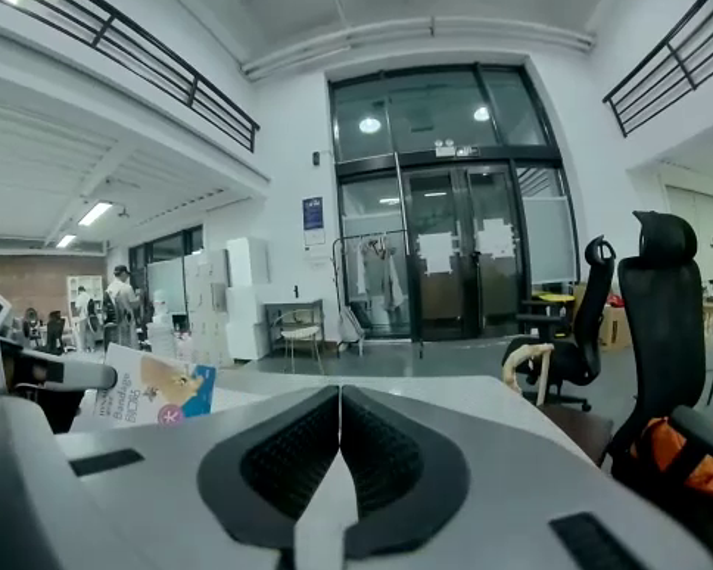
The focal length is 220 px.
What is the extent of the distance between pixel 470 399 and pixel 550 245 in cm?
335.0

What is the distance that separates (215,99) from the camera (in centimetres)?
207.5

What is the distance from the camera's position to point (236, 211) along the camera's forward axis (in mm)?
3114

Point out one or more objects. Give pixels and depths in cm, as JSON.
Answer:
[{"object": "bandage box", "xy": [153, 392], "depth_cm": 16.7}]

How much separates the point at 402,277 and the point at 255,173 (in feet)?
8.100

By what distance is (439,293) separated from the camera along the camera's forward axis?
113.18 inches

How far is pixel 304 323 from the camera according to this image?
271.8 centimetres

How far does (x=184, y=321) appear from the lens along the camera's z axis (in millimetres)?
3678

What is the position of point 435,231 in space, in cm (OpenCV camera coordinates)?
(104.4, -69.7, 283.5)

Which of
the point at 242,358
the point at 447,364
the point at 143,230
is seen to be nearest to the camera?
the point at 447,364

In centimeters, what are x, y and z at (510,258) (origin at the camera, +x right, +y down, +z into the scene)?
(205.3, -34.6, 266.3)

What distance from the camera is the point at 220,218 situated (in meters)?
3.185

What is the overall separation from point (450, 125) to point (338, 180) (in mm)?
1859

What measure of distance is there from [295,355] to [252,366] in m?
0.553

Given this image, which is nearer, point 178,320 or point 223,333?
point 223,333

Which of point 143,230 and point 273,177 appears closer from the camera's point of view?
point 273,177

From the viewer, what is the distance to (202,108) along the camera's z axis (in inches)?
73.92

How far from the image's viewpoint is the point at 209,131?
175.6 centimetres
